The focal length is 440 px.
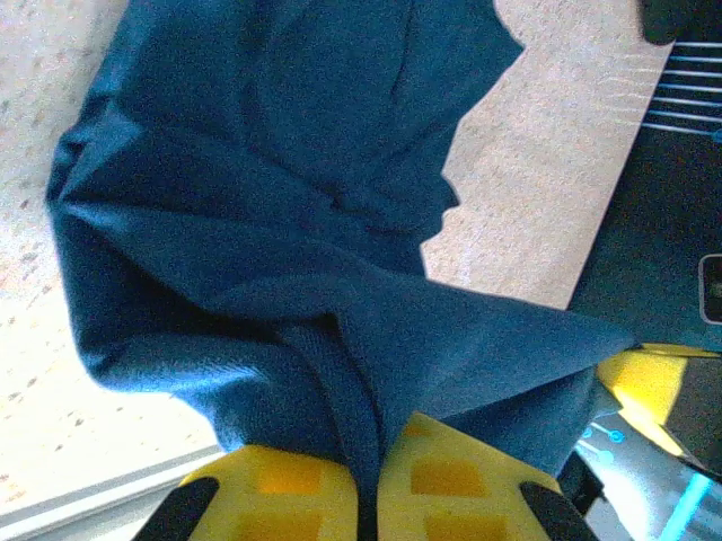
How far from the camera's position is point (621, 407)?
227 mm

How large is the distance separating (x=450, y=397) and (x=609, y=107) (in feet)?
1.698

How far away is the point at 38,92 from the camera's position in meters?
0.143

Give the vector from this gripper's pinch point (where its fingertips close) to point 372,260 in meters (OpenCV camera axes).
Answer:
(0.006, -0.040, 0.174)

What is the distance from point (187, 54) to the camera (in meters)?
0.155

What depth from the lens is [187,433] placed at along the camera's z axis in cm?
23.9

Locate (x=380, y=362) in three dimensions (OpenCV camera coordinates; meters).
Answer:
(0.004, 0.017, 0.081)

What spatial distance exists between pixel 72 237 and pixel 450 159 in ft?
0.804

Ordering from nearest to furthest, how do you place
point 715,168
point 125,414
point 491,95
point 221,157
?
point 221,157 < point 125,414 < point 491,95 < point 715,168

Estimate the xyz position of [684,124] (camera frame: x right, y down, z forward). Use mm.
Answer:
(443, -199, 595)

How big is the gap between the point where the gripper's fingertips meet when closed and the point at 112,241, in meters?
0.107

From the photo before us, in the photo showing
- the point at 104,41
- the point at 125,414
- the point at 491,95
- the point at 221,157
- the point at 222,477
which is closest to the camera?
the point at 222,477

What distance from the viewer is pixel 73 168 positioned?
0.149 m

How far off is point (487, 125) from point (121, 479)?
32.8 cm

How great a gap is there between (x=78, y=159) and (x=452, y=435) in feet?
0.496

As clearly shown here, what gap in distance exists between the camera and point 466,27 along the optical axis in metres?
0.258

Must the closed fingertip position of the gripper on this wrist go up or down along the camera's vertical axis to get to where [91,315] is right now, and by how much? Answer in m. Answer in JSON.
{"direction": "up", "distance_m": 0.020}

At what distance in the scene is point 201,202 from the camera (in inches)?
7.01

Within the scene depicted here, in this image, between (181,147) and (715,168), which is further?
(715,168)

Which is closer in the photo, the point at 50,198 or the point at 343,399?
the point at 343,399

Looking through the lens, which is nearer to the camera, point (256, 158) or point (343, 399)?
point (343, 399)

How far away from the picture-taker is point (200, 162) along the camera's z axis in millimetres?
172

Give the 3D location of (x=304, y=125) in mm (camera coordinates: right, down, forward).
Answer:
(-27, -68, 206)

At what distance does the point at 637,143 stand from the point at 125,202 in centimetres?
69.2

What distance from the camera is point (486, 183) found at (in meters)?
0.366

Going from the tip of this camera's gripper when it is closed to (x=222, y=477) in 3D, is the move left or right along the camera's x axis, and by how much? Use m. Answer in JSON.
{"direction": "left", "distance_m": 0.021}

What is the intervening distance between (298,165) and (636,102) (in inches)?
21.47
